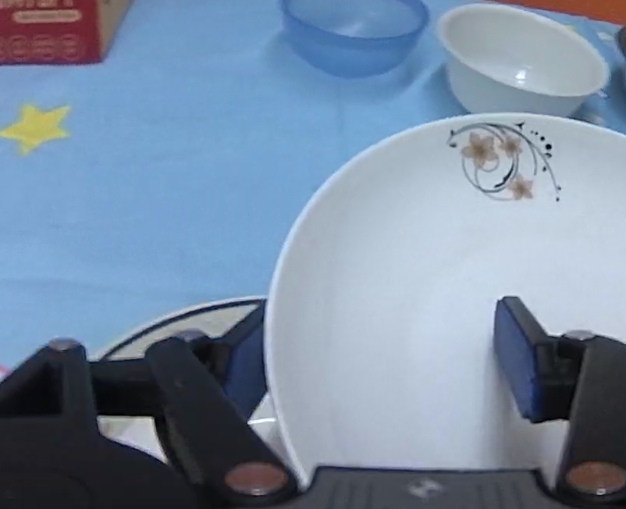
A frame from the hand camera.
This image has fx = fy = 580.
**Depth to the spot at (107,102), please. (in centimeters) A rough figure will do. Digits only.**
34

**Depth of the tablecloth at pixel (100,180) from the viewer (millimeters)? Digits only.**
297

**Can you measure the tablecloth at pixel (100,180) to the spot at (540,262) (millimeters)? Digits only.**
225

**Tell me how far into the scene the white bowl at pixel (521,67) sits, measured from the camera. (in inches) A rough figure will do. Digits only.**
15

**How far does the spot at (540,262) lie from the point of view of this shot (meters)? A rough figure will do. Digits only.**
0.18

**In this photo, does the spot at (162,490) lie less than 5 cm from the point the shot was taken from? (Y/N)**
N

